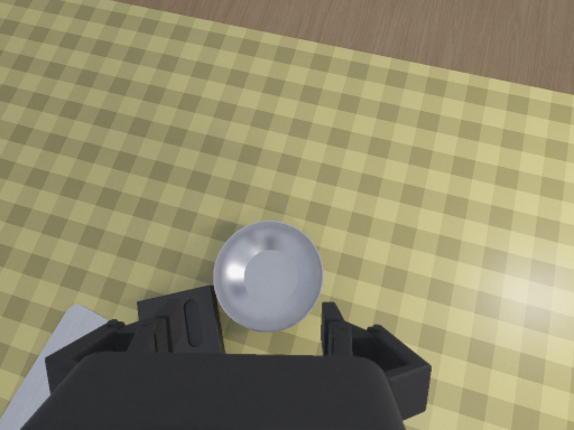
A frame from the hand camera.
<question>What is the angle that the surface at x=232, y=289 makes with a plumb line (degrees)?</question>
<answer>52</answer>
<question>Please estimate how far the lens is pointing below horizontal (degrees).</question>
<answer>74</answer>
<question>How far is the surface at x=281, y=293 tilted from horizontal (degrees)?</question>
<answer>1</answer>
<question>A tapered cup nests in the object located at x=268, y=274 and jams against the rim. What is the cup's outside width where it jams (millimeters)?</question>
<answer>104</answer>
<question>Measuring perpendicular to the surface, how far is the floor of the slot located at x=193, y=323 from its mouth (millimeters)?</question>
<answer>6</answer>
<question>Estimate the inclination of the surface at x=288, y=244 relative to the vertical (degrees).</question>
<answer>54</answer>
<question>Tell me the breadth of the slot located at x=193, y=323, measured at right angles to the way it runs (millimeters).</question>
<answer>15</answer>
